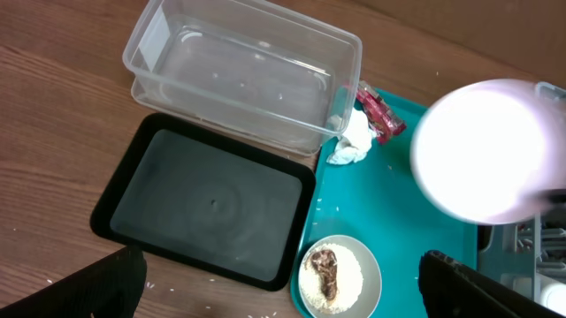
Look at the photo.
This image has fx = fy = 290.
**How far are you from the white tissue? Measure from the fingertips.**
It measures 40.0 cm.

